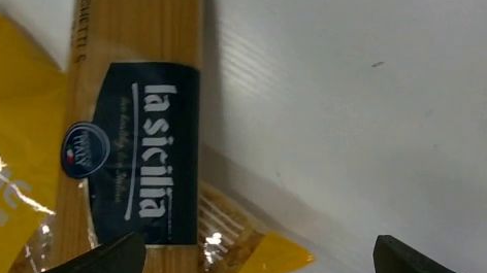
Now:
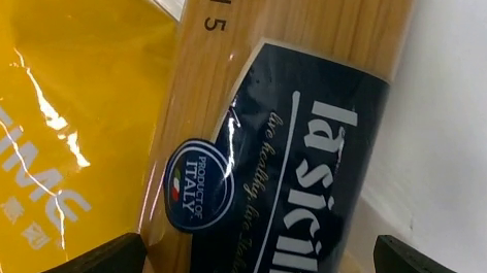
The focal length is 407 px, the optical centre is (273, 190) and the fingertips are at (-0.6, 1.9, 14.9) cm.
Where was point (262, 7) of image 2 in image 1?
[103, 43]
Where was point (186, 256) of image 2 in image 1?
[85, 193]
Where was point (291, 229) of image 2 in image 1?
[148, 161]
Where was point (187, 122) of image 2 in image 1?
[72, 114]
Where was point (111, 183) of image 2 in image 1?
[43, 171]
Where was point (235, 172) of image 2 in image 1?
[107, 135]
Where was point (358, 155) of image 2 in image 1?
[183, 109]
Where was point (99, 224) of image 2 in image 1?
[37, 195]
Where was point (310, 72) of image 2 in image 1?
[140, 71]
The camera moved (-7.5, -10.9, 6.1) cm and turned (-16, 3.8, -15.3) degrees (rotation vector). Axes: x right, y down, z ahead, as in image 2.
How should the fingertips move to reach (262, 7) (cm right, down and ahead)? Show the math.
In image 1: (103, 43)
Lens distortion: small
Corrected for the turn = (103, 43) rotated by (16, -3.8, 15.3) degrees = (108, -167)
Shift in y = -167 − 7 = -174 px
Pixels from centre = -167 − 190 = -357 px
Depth = (focal length × move down − pixels from centre × move ahead) / shift = (407 × (-10.9) − (-357) × 6.1) / (-174) = (-4436.3 − (-2177.7)) / (-174) = -2258.6 / (-174) = 13.0 cm
Right of the camera = (x − centre x) × depth / focal length = (262 − 273) × 13.0 / 407 = -0.4 cm
Down from the camera = (y − centre y) × depth / focal length = (7 − 190) × 13.0 / 407 = -5.8 cm
From the fingertips = (right, down, depth) − fingertips = (-0.4, -5.8, 13.0) − (-0.6, 1.9, 14.9) = (0.2, -7.7, -1.9) cm
Between the fingers? no
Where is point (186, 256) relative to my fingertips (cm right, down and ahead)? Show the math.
In image 1: (85, 193)
Lens distortion: small
Corrected for the turn = (85, 193) rotated by (16, -3.8, 15.3) degrees = (62, 16)
Shift in y = 16 − 256 = -240 px
Pixels from centre = 16 − 190 = -174 px
Depth = (focal length × move down − pixels from centre × move ahead) / shift = (407 × (-10.9) − (-174) × 6.1) / (-240) = (-4436.3 − (-1061.4)) / (-240) = -3374.9 / (-240) = 14.1 cm
Right of the camera = (x − centre x) × depth / focal length = (186 − 273) × 14.1 / 407 = -3.0 cm
Down from the camera = (y − centre y) × depth / focal length = (256 − 190) × 14.1 / 407 = 2.3 cm
From the fingertips = (right, down, depth) − fingertips = (-3.0, 2.3, 14.1) − (-0.6, 1.9, 14.9) = (-2.4, 0.4, -0.8) cm
Between the fingers? maybe
